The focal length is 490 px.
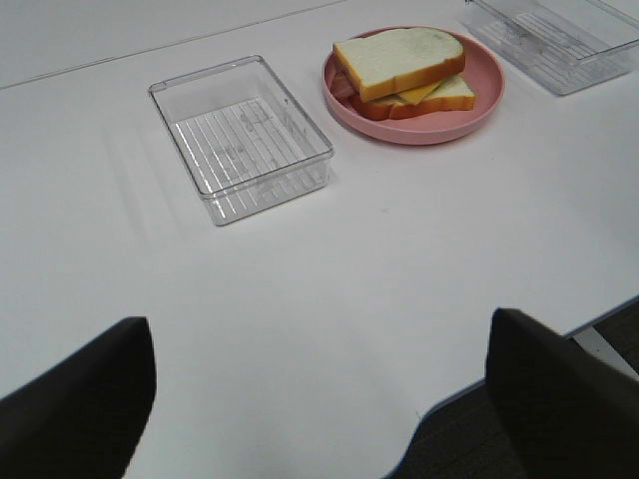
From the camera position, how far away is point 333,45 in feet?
1.901

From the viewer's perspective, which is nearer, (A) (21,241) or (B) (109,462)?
(B) (109,462)

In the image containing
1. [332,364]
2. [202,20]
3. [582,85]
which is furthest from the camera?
[202,20]

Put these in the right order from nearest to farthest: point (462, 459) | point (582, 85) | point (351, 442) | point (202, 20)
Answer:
point (351, 442), point (582, 85), point (202, 20), point (462, 459)

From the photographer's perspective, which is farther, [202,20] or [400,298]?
[202,20]

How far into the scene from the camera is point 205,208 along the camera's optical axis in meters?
0.483

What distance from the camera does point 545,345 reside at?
0.318 ft

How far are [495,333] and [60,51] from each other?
72.5cm

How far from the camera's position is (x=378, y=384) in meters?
0.364

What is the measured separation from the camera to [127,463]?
0.347 ft

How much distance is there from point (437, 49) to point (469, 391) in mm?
377

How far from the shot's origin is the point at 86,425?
0.089 metres

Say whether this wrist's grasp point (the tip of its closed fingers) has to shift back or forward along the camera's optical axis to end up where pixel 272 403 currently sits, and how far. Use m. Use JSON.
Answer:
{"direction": "forward", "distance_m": 0.235}

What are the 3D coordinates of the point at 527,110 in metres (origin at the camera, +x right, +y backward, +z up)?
(0.243, -0.575, 0.125)

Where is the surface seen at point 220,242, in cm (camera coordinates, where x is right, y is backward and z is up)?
(-9.0, -45.4, -2.3)

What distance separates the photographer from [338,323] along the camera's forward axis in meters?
0.397

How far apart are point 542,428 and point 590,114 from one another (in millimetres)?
565

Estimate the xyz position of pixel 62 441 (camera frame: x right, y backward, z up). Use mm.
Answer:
(-41, -80, -36)

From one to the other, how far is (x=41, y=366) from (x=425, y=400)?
0.289m

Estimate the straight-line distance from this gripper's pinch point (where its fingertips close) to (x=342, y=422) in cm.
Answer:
25.3

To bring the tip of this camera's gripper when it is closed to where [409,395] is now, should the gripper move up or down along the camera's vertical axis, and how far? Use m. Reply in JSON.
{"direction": "down", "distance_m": 0.097}

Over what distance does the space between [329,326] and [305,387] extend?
0.053 meters

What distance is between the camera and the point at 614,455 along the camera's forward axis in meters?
0.074

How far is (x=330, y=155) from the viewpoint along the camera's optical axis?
463 millimetres

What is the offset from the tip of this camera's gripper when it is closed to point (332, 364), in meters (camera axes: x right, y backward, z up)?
(0.012, -0.254, -0.080)

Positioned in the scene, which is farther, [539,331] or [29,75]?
[29,75]

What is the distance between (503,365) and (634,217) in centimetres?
43.8
